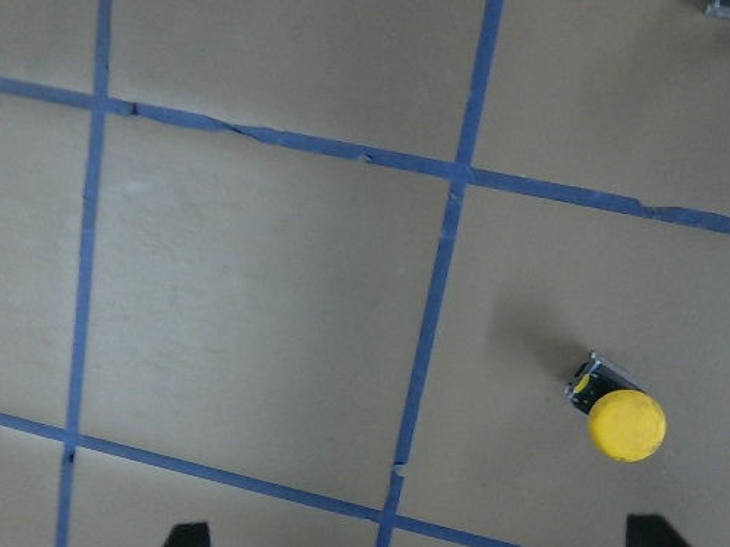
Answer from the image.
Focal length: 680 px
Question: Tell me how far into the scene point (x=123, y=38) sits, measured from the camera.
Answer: 17.2 in

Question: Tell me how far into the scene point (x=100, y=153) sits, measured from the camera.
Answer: 17.9 in

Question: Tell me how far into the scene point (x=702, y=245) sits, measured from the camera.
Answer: 15.8 in

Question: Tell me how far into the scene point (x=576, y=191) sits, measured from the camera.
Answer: 16.0 in

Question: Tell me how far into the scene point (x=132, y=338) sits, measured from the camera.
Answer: 18.7 in

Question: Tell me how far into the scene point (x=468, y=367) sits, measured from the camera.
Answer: 17.2 in

